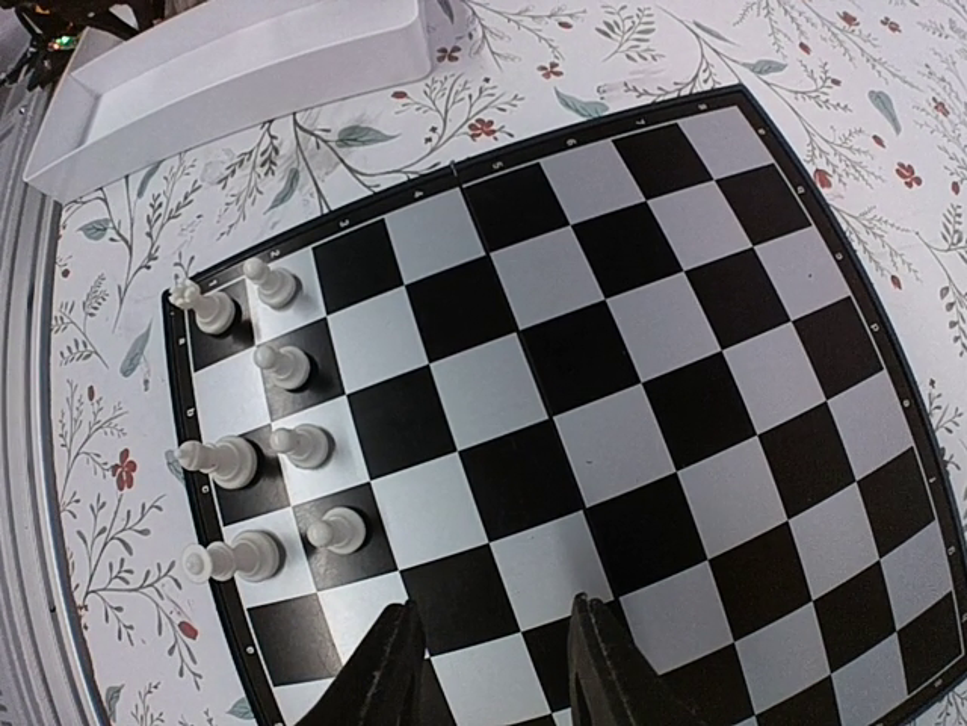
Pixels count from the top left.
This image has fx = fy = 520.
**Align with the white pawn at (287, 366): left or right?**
left

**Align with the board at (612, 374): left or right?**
right

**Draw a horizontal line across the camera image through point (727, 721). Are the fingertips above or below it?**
above

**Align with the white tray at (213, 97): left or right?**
left

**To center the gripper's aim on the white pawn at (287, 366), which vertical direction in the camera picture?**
up

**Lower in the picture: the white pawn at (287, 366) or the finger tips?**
the finger tips

